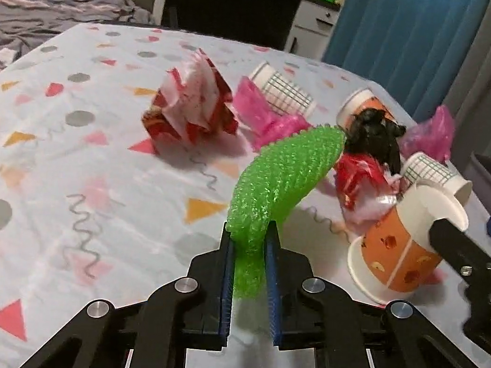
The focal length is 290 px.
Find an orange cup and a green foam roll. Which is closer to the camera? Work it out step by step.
Orange cup: at (393, 260), depth ~ 17.0 cm
Green foam roll: at (291, 166), depth ~ 13.6 cm
Compare the depths: 13.6 < 17.0
Closer: green foam roll
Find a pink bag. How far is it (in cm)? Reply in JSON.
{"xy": [432, 137], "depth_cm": 34.5}
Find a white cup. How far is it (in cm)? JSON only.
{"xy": [418, 166], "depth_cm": 28.6}
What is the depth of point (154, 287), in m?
0.152
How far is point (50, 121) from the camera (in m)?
0.236
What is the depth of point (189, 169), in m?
0.244
